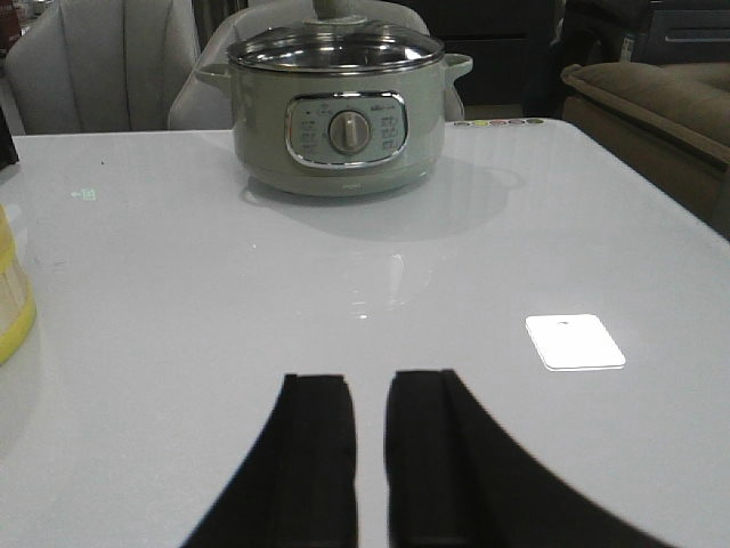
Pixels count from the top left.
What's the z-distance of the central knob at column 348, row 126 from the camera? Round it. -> about 0.54m
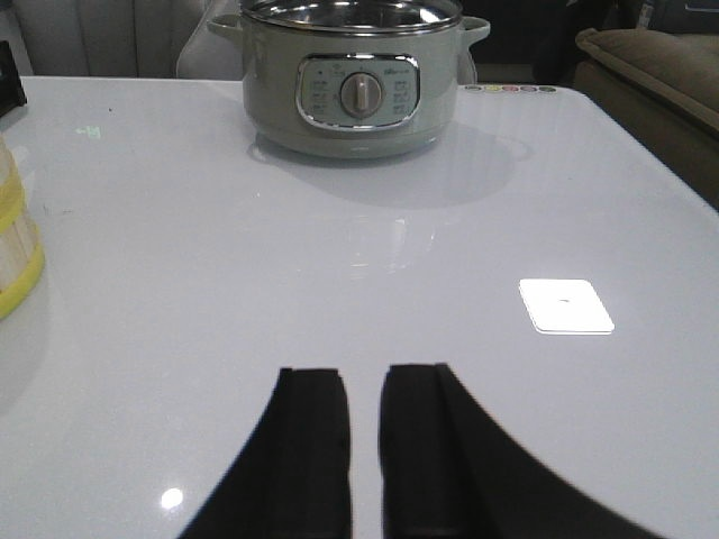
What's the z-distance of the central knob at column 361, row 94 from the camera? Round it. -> about 0.53m
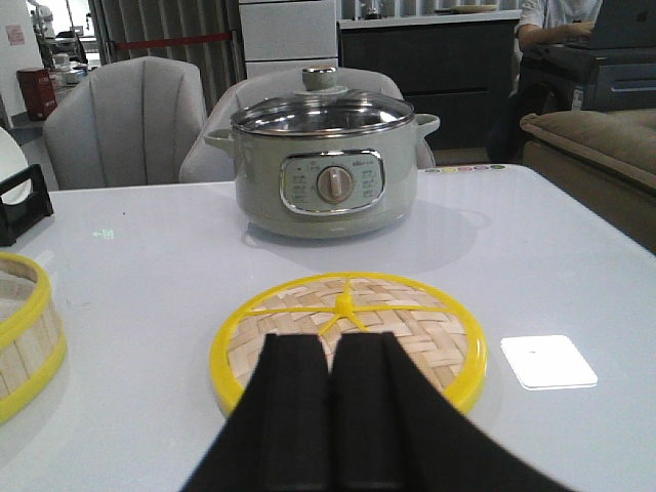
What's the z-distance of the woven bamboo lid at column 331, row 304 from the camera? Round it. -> about 0.43m
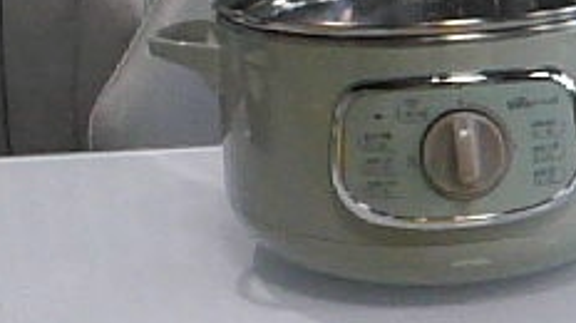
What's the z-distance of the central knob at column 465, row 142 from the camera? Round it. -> about 0.56m
